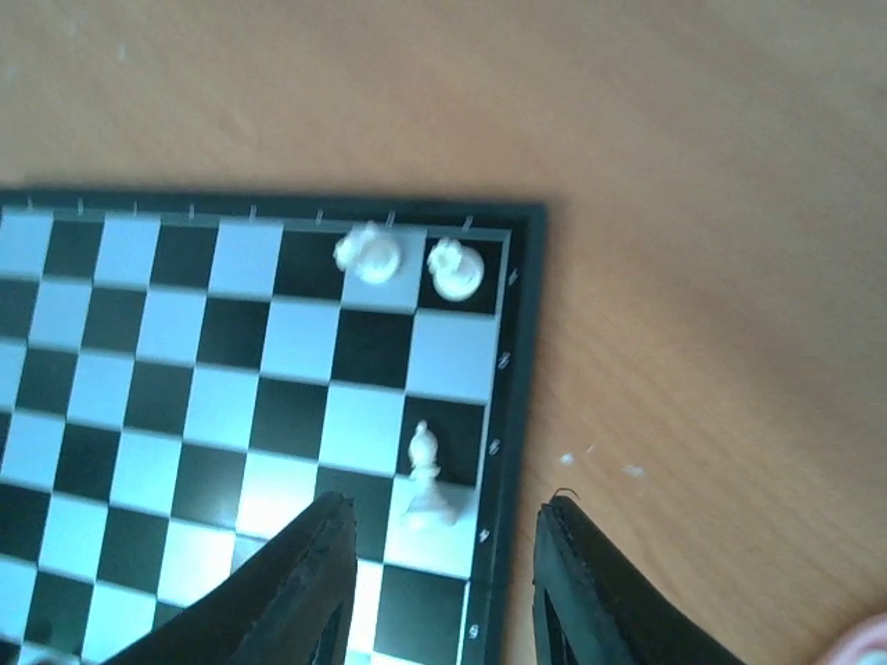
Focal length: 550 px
What is the distance between the camera and the board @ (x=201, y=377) (inches)?
9.0in

The board is on the left or the right of the end effector?
left

